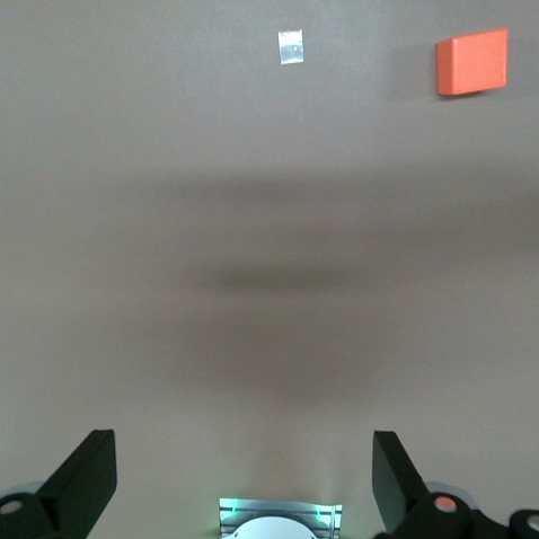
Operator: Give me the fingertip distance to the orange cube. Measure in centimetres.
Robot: About 40.2 cm straight-line.
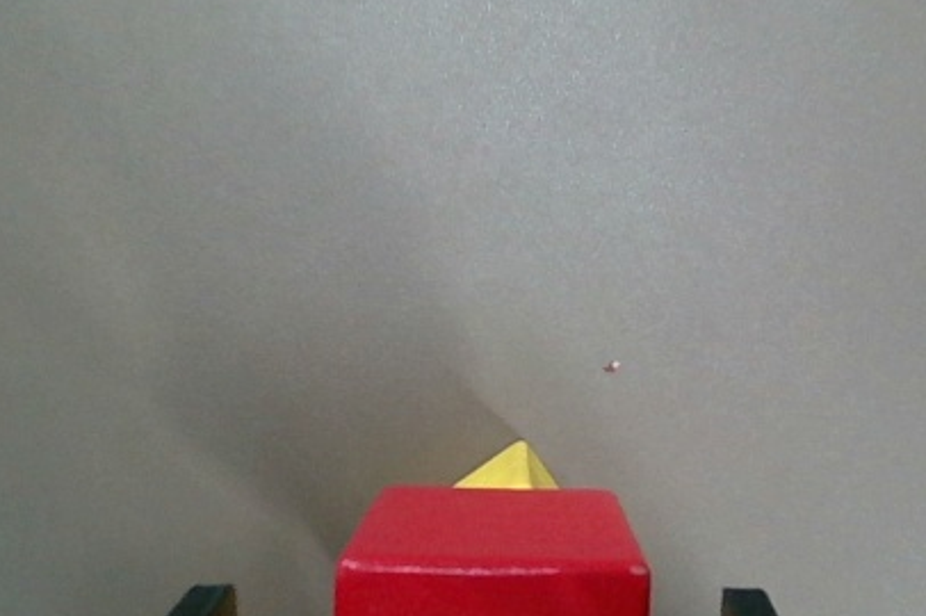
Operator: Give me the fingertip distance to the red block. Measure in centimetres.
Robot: About 3.0 cm straight-line.
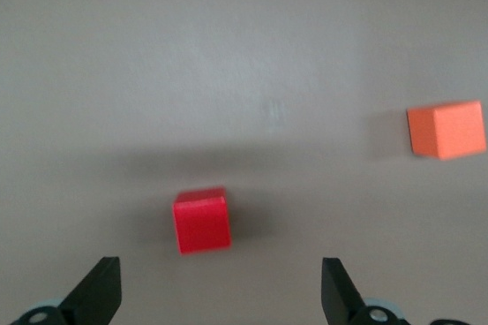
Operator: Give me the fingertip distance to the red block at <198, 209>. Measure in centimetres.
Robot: About 15.6 cm straight-line.
